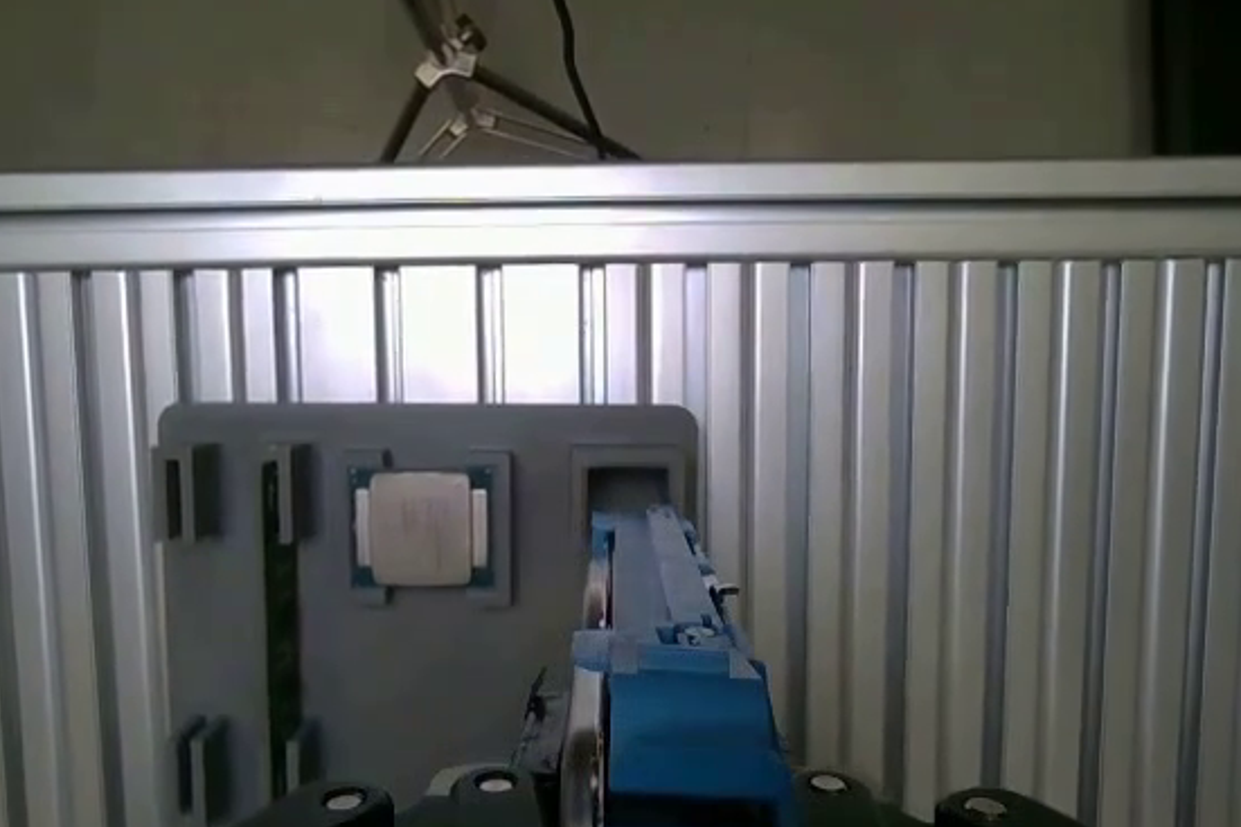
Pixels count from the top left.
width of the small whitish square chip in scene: 4.2 cm
